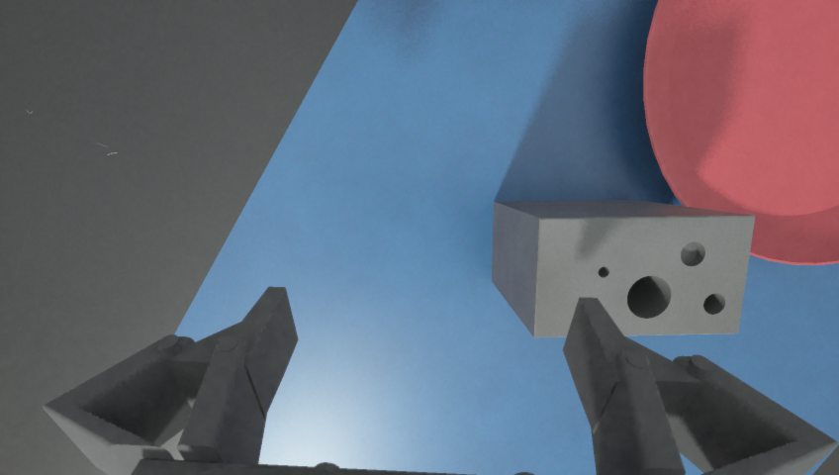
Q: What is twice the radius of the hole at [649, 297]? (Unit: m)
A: 0.017
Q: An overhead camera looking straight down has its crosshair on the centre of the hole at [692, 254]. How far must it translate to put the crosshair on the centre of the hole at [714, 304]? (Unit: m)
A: 0.023
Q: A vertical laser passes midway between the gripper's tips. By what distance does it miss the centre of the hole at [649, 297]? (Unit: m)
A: 0.086
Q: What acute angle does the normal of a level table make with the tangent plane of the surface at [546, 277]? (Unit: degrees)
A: 90
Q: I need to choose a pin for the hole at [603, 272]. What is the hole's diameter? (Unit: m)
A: 0.004
